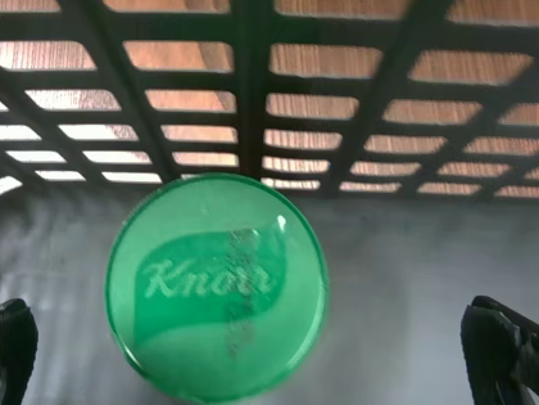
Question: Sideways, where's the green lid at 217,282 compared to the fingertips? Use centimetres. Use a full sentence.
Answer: Centering the tool tip on the green lid at 217,282 calls for a sideways translation of 0.9 cm to the left.

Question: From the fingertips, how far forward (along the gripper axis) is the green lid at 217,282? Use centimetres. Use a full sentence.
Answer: Counting only the direction the gripper points, the green lid at 217,282 is ahead of the jaw tips by 2.2 cm.

